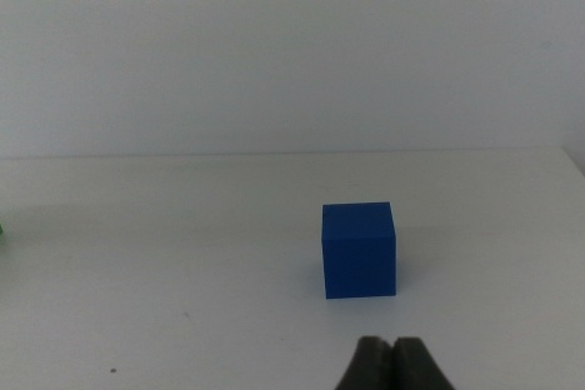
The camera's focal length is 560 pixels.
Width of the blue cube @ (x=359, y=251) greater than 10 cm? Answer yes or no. No.
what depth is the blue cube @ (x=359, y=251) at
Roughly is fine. 15 in.
